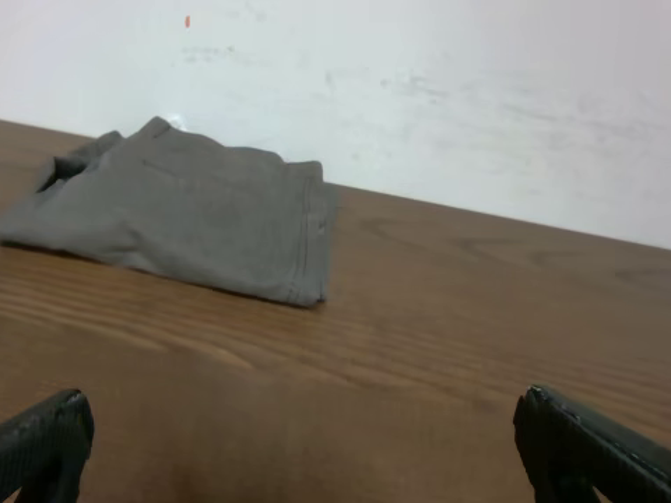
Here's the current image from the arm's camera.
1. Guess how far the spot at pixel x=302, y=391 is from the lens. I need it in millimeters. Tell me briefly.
From where the picture was taken, the spot at pixel x=302, y=391 is about 312 millimeters away.
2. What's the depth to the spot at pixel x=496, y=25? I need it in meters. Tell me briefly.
The spot at pixel x=496, y=25 has a depth from the camera of 0.517 meters.
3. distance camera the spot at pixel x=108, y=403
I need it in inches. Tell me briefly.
The estimated depth of the spot at pixel x=108, y=403 from the camera is 10.7 inches.
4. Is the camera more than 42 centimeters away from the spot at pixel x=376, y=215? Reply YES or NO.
YES.
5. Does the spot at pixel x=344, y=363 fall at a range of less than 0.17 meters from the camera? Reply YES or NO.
NO.
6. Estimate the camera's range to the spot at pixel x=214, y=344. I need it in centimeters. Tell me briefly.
Looking through the camera, the spot at pixel x=214, y=344 is about 33.3 centimeters away.
